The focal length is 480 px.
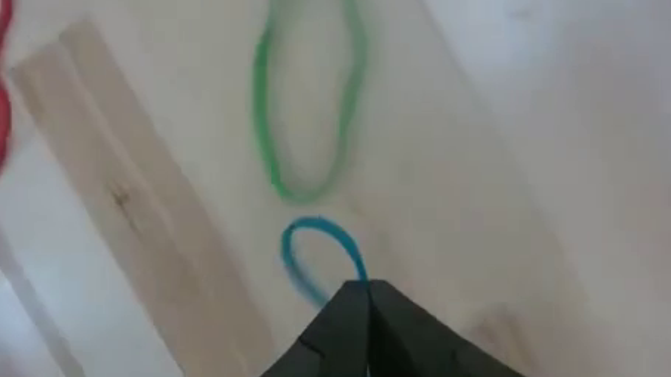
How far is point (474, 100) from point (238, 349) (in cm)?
11.6

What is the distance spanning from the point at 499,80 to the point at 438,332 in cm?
9.7

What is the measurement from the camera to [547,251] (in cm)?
15.2

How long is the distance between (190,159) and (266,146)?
0.027m

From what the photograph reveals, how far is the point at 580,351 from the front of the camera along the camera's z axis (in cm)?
15.3

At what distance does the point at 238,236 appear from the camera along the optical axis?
0.164 metres

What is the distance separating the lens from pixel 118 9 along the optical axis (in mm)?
161

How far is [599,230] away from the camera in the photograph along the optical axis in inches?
5.90

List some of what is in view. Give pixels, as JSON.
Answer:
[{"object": "blue rubber band", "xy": [322, 255]}, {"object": "green rubber band", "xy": [310, 80]}]

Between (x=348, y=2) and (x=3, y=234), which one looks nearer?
(x=348, y=2)

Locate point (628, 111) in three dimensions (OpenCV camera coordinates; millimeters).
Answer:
(87, -23, 146)

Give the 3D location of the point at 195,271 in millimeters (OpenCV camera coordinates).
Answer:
(-50, 30, 167)

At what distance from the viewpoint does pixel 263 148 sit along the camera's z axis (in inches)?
6.29

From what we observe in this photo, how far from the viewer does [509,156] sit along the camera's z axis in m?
0.151

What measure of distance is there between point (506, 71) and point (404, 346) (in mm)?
105

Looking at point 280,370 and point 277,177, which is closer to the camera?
point 280,370

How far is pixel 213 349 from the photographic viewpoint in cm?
16.9

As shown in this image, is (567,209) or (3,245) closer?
(567,209)
